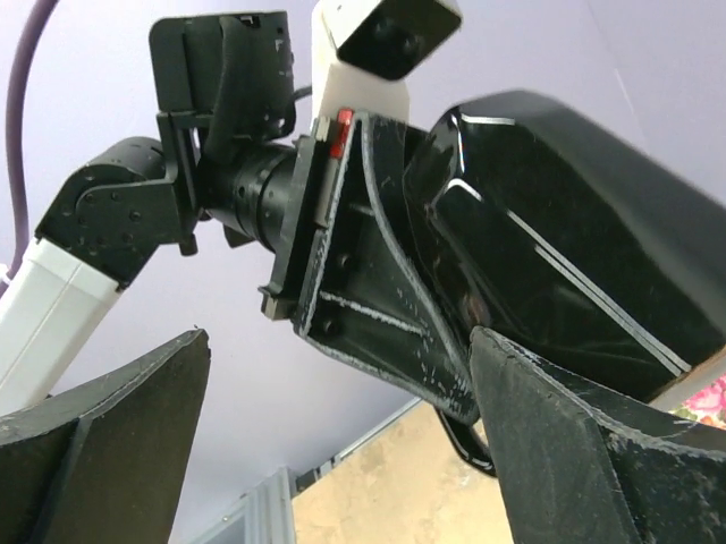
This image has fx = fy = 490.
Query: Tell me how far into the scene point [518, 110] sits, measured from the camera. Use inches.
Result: About 6.1 inches.
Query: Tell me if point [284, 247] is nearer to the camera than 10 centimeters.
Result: Nope.
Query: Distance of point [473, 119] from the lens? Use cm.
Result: I'd say 15.6 centimeters.
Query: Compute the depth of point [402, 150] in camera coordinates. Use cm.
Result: 19.8 centimeters, roughly.
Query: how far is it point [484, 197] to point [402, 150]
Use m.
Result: Roughly 0.060 meters.
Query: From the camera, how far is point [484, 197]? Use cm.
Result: 14.9 centimeters or so.
